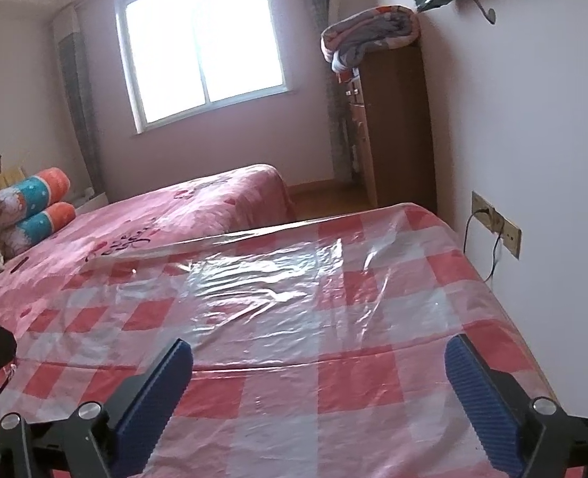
### How far is it from the spot at (473,209) over to the spot at (520,368), in m? A rough figure will do.
1.04 m

### Estimate the extra distance from the camera to the spot at (125,290) compared with the spot at (169,333). I need it in m. A rough figure will do.
0.10 m

### Compute the depth of the spot at (149,311) in camera coordinates. I need it in m. A rough figure will do.
0.35 m

### what is distance of the spot at (520,368) to the camera
I need it in m. A rough figure will do.
0.17 m

### Does the spot at (299,107) appear closer to the camera than the spot at (473,209) in this picture?
no

### What is the distance between the camera and the spot at (275,90), in m? A rough figure will do.
2.41 m

### How far apart are the spot at (169,333) and the spot at (125,290) in real space, point to point, in m? A rough figure will do.
0.15 m

